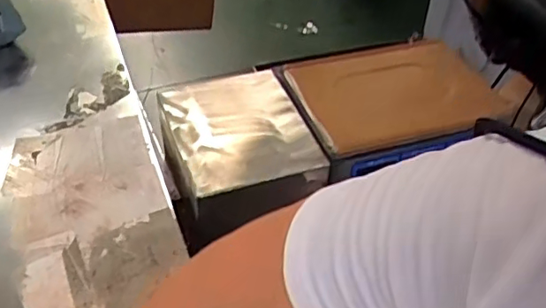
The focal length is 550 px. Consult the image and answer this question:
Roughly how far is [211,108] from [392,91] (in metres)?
0.356

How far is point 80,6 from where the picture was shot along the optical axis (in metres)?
1.095

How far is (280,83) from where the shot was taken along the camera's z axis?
2.862ft

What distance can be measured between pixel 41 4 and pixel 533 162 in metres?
1.116

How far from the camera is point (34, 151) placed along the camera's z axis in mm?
851

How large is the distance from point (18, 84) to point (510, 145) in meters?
0.981

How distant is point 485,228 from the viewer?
0.746 feet

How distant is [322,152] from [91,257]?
1.158ft

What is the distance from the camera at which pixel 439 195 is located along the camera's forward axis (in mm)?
254

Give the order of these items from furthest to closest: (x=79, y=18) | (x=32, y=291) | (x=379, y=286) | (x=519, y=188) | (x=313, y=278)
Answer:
(x=79, y=18)
(x=32, y=291)
(x=313, y=278)
(x=379, y=286)
(x=519, y=188)

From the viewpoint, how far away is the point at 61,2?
110.0 cm

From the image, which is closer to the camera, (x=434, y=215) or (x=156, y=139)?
(x=434, y=215)

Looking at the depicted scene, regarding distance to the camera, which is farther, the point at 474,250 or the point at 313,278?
the point at 313,278

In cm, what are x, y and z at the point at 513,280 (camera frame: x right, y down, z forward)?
(9.2, 4.8, 21.0)

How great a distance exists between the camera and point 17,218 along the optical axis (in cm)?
75.1

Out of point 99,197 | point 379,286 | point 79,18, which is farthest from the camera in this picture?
point 79,18

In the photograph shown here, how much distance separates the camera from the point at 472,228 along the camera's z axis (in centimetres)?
23.2

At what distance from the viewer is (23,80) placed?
1032 millimetres

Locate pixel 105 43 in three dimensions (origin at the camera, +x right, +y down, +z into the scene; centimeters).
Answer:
(-31.0, -20.4, 101.9)

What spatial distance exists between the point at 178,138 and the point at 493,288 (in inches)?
25.10

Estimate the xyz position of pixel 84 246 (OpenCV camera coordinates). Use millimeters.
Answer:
(-254, 124, 742)

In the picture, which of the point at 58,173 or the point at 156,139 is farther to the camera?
the point at 156,139

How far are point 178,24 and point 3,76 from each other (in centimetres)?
69.8
